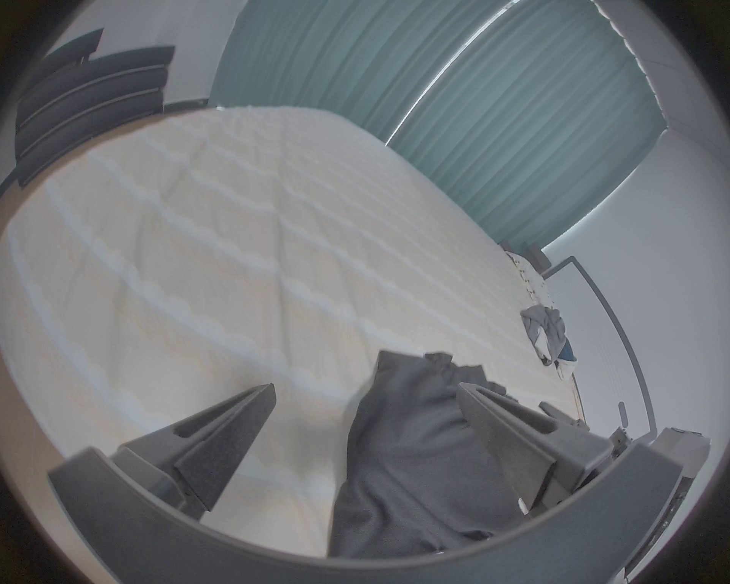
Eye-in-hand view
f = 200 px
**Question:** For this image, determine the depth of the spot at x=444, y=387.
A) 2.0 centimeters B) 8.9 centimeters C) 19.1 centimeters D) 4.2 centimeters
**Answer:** C

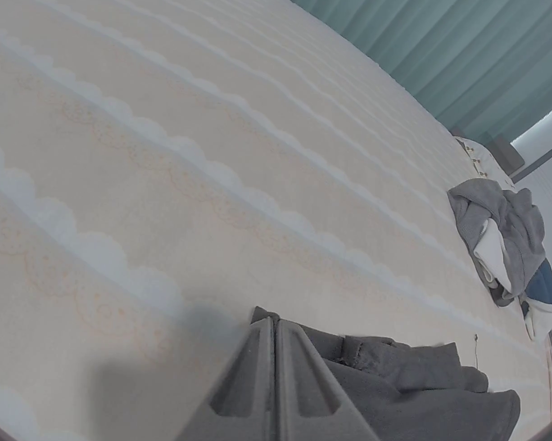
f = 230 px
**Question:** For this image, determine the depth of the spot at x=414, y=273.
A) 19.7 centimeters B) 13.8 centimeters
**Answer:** A

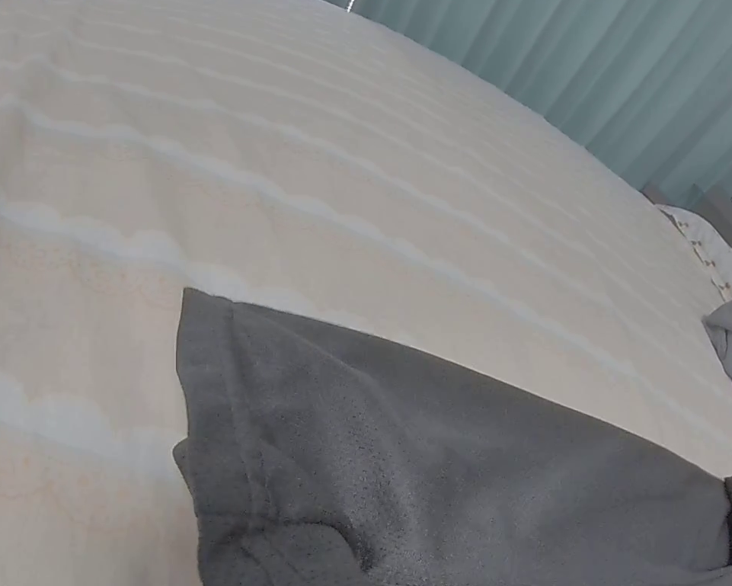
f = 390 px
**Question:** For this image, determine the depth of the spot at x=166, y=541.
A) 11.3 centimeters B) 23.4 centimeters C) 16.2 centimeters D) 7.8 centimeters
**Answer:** D

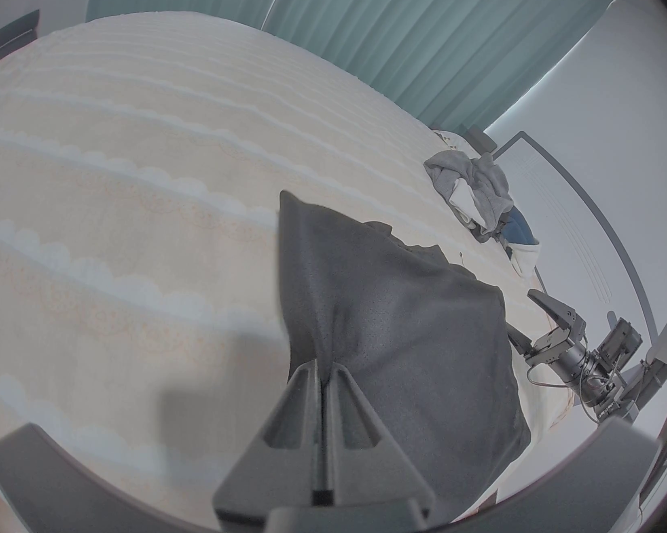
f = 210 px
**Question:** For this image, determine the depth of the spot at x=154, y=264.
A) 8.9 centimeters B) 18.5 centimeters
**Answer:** A

